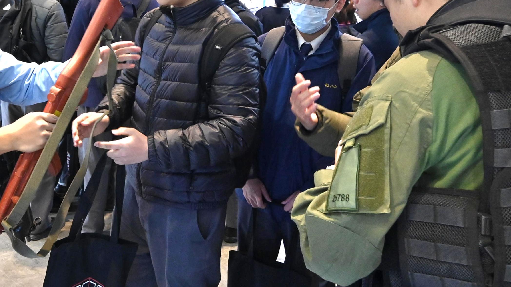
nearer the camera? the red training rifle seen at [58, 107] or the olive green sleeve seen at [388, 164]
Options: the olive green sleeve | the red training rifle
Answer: the olive green sleeve
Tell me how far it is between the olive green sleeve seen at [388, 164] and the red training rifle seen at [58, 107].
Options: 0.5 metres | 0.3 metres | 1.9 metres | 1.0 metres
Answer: 1.0 metres
